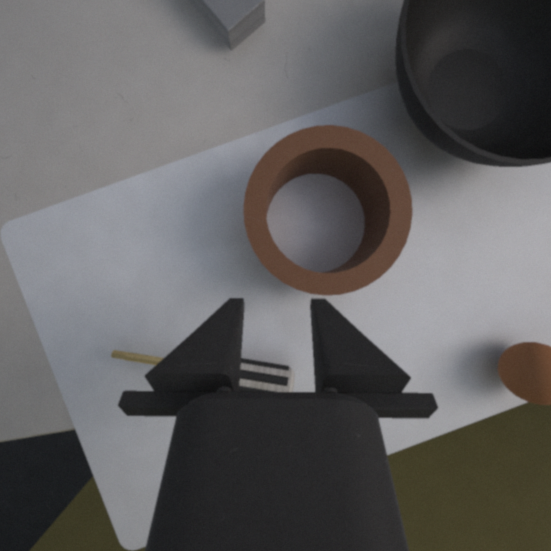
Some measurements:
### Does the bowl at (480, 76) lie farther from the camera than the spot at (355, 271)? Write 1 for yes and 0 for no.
1

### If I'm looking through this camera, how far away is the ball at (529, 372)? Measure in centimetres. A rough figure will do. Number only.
20

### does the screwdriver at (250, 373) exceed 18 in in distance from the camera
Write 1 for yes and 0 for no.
0

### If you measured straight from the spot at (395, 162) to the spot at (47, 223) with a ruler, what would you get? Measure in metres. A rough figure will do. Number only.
0.25

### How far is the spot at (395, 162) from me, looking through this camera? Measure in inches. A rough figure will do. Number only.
7

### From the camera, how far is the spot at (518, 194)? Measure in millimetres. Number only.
233

